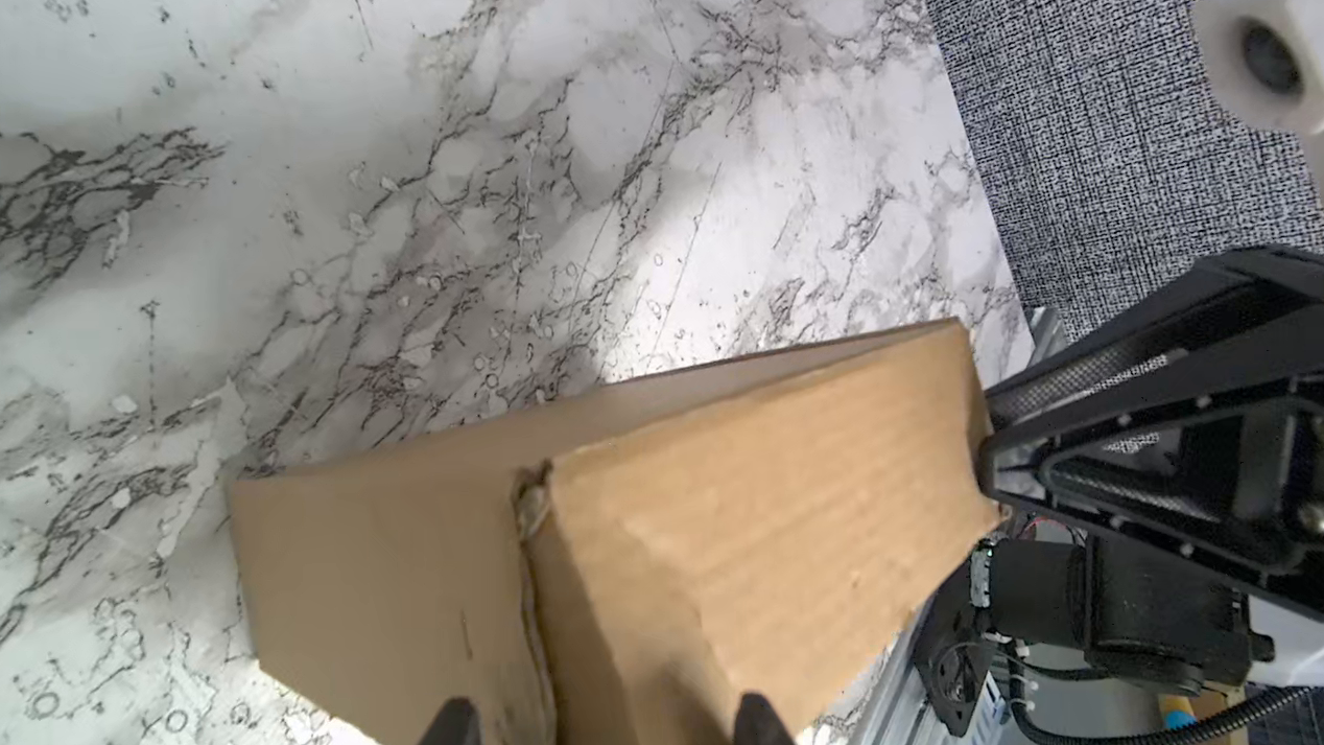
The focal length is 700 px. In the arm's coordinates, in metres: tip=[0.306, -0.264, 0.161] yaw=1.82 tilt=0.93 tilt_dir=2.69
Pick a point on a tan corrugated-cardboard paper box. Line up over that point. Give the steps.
Tan corrugated-cardboard paper box: pixel (635, 551)
Where the gripper would land: (593, 727)
Gap right in the picture ≈ -0.005 m (measured in the arm's xy plane; from this camera angle, the point appears right of the landing spot)
Gap up in the picture ≈ 0.023 m
Picture right, in the arm's axes = (cos(yaw), sin(yaw)) = (cos(1.82), sin(1.82)) = (-0.247, 0.969)
Picture up, in the arm's axes = (-sin(yaw), cos(yaw)) = (-0.969, -0.247)
Move = gap right × picture right + gap up × picture up = -0.005 × (-0.247, 0.969) + 0.023 × (-0.969, -0.247) = (-0.021, -0.011) m
Goal = tip + move = (0.306, -0.264) + (-0.021, -0.011) = (0.285, -0.275) m
Length of the move = √((-0.021)² + (-0.011)²) = 0.024 m
Already lined up (within 0.02 m)? 0.024 ≥ 0.02, so no
